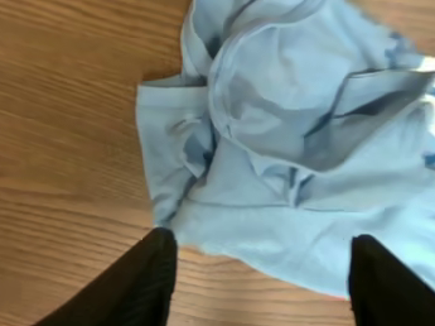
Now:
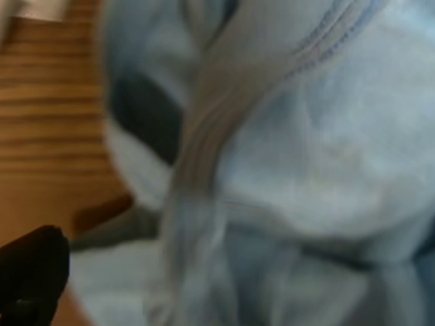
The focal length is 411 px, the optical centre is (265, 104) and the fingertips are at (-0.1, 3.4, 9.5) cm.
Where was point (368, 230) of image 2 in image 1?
[288, 105]
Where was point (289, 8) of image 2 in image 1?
[283, 2]
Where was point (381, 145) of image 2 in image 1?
[303, 70]
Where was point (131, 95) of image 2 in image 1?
[199, 20]
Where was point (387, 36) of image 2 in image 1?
[318, 26]
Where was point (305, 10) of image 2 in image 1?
[287, 4]
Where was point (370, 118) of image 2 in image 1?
[302, 56]
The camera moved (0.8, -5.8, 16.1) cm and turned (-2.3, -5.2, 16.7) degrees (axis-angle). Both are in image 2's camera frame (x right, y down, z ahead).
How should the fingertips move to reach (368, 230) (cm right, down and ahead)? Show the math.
Match in image 1: (288, 105)
Lens distortion: small
Corrected for the turn = (288, 105) rotated by (2.3, 5.2, -16.7) degrees = (322, 76)
Shift in y = 76 − 230 = -154 px
Pixels from centre = 76 − 104 = -28 px
Depth = (focal length × move down − pixels from centre × move ahead) ÷ shift = (411 × (-5.8) − (-28) × 16.1) ÷ (-154) = (-2383.8 − (-450.8)) ÷ (-154) = -1933 ÷ (-154) = 12.6 cm
Right of the camera = (x − centre x) × depth ÷ focal length = (368 − 265) × 12.6 ÷ 411 = 3.2 cm
Down from the camera = (y − centre y) × depth ÷ focal length = (230 − 104) × 12.6 ÷ 411 = 3.9 cm
From the fingertips = (right, down, depth) − fingertips = (3.2, 3.9, 12.6) − (-0.1, 3.4, 9.5) = (3.3, 0.5, 3.1) cm
Would closing now pinch that exact spot? no
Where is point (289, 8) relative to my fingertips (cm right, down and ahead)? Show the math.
Match in image 1: (283, 2)
Lens distortion: small
Corrected for the turn = (283, 2) rotated by (2.3, 5.2, -16.7) degrees = (287, -22)
Shift in y = -22 − 8 = -30 px
Pixels from centre = -22 − 104 = -126 px
Depth = (focal length × move down − pixels from centre × move ahead) ÷ shift = (411 × (-5.8) − (-126) × 16.1) ÷ (-30) = (-2383.8 − (-2028.6)) ÷ (-30) = -355.2 ÷ (-30) = 11.8 cm
Right of the camera = (x − centre x) × depth ÷ focal length = (289 − 265) × 11.8 ÷ 411 = 0.7 cm
Down from the camera = (y − centre y) × depth ÷ focal length = (8 − 104) × 11.8 ÷ 411 = -2.8 cm
From the fingertips = (right, down, depth) − fingertips = (0.7, -2.8, 11.8) − (-0.1, 3.4, 9.5) = (0.8, -6.2, 2.3) cm
Would closing now pinch that exact spot? no
